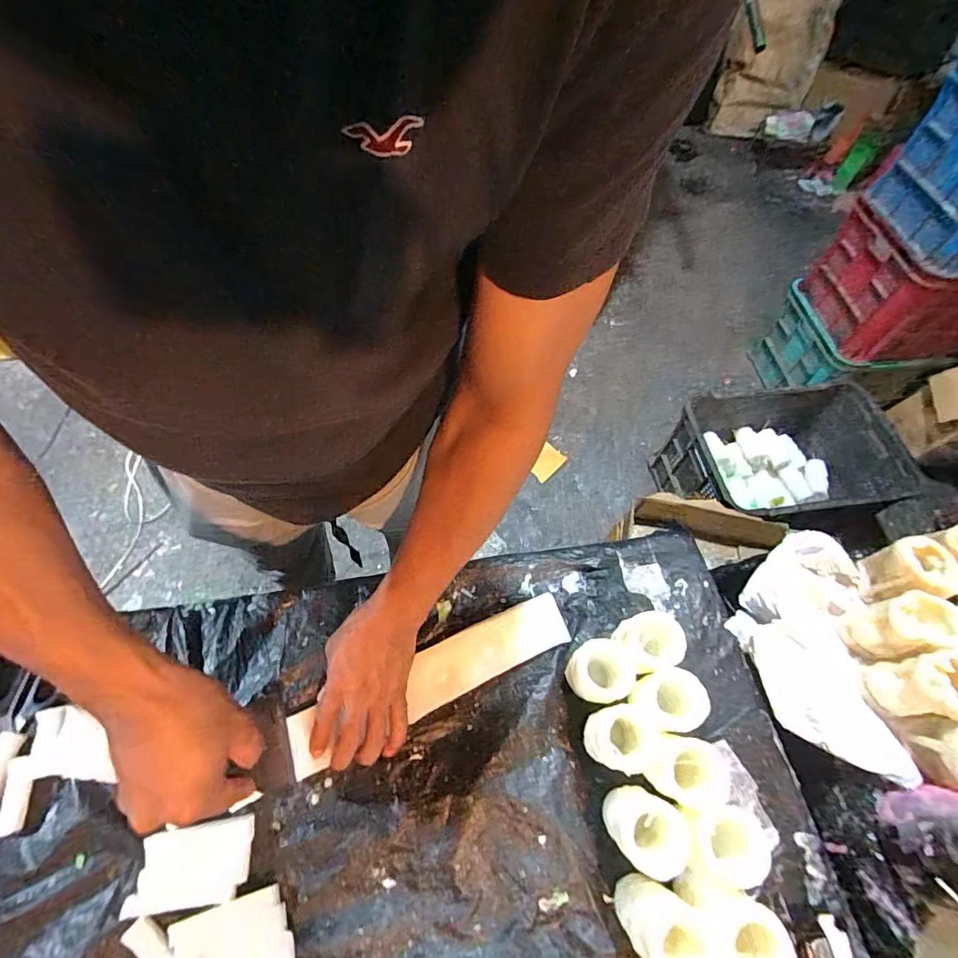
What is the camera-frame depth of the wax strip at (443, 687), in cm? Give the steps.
Edges: (290, 751), (561, 616)
Real size across the line of sight ≈ 33.3 cm
Apparent size = √((561 - 290)² + (751 - 616)²) = 303 px
Focal length ≈ 480 px
Depth = focal length · real size / apparent size = 480 · 33.3 / 303 = 52.8 cm
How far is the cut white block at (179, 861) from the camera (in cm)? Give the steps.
Edges: (120, 919), (253, 815)
Real size across the line of sight ≈ 15.8 cm
Apparent size = √((253 - 120)² + (919 - 815)²) = 169 px
Depth = focal length · real size / apparent size = 480 · 15.8 / 169 = 44.9 cm
